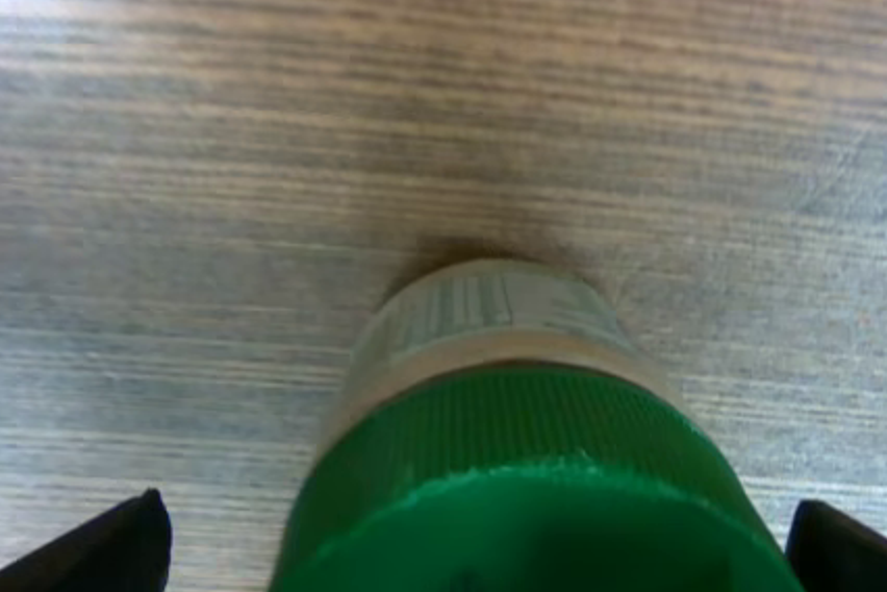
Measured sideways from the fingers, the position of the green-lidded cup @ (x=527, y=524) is 5 millimeters to the right.
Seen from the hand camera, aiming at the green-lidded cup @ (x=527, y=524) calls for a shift up.
